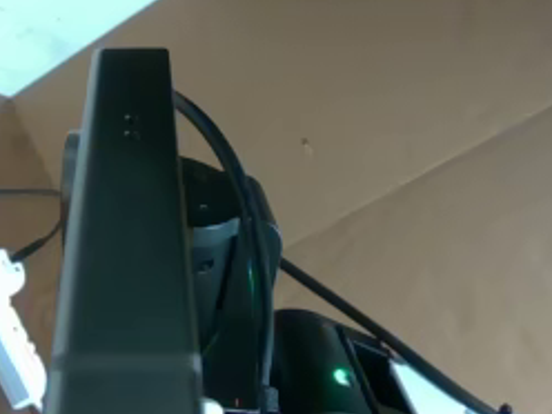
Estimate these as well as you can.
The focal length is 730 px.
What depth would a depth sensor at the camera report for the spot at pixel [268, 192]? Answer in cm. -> It's roughly 105 cm from the lens.
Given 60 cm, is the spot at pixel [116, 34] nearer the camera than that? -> no
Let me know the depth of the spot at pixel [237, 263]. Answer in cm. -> Around 25 cm.
